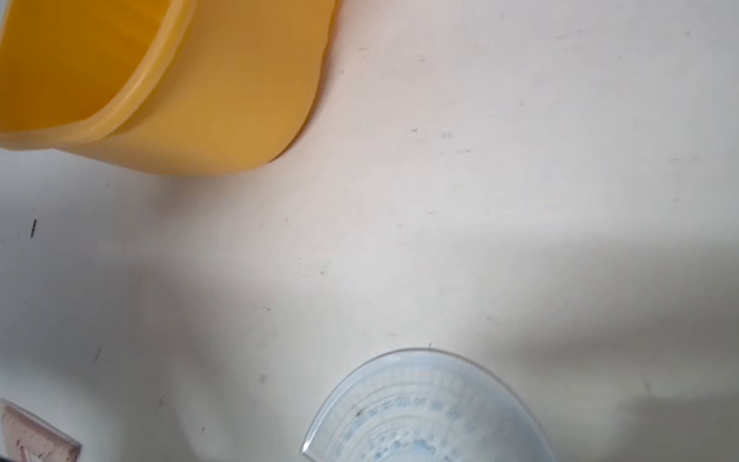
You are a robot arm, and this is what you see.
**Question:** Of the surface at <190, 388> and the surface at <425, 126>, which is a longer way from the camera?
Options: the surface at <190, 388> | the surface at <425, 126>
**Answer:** the surface at <190, 388>

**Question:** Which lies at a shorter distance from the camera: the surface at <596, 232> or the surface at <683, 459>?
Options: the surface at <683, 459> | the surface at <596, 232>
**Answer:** the surface at <683, 459>

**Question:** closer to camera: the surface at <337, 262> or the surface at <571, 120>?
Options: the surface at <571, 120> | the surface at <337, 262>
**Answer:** the surface at <571, 120>

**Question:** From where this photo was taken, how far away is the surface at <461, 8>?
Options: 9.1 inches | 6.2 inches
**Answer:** 6.2 inches

